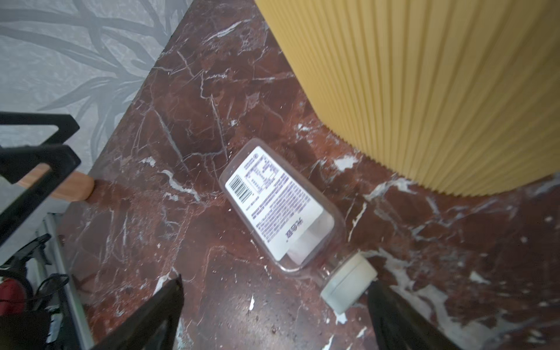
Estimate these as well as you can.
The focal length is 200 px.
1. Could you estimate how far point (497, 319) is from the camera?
0.121 m
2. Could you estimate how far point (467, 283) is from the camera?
0.131 m
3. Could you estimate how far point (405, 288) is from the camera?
0.145 m
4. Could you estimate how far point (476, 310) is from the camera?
0.126 m
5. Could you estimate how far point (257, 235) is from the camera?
0.169 m
